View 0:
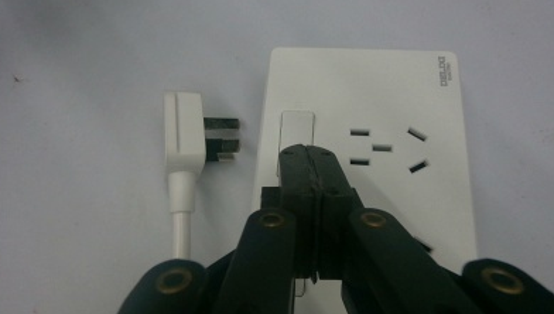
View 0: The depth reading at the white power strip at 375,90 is 13.2 centimetres.
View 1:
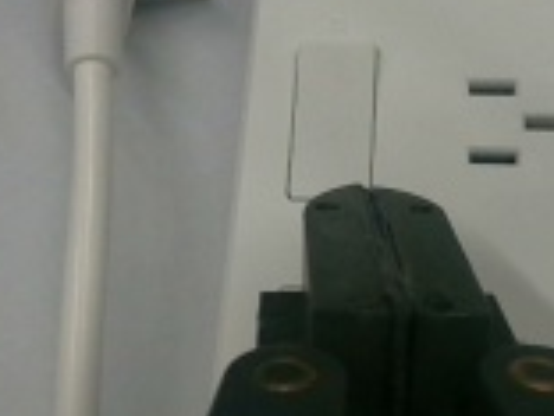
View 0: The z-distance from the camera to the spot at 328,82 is 13.5 centimetres.
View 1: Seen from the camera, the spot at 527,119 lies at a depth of 12.5 centimetres.
